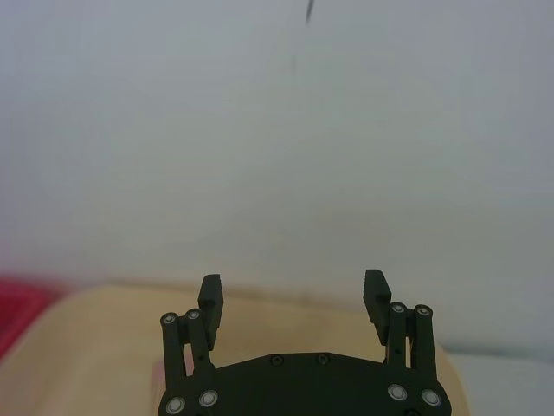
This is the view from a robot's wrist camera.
[INFO] pixel (337, 302)/pixel (428, 383) closer to camera: pixel (428, 383)
[INFO] pixel (300, 48) camera distance (mm): 189
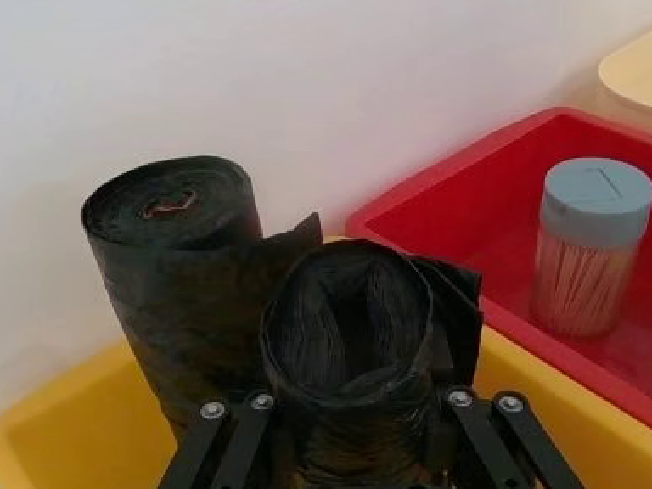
[INFO] pixel (140, 102)/pixel (420, 415) closer to camera: pixel (420, 415)
[INFO] pixel (184, 250) camera distance (mm): 171
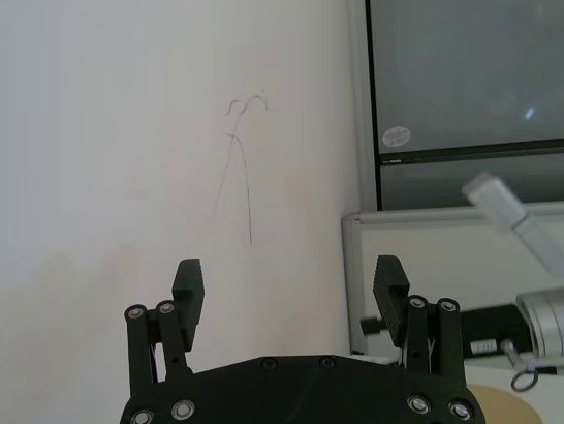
[INFO] pixel (521, 262)/pixel (523, 126) closer to camera: pixel (521, 262)
[INFO] pixel (306, 241) camera distance (mm): 629
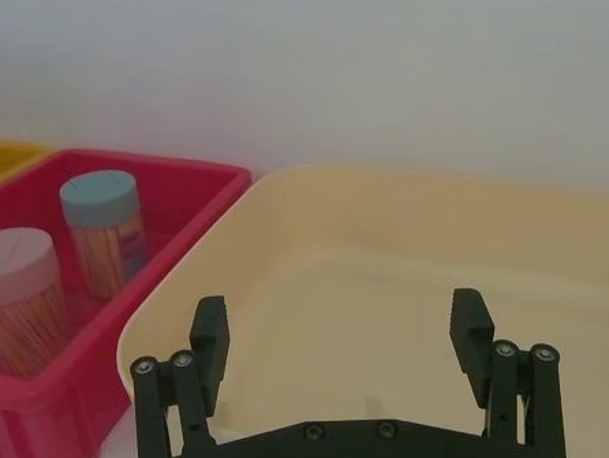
[INFO] pixel (92, 77) camera distance (mm): 430
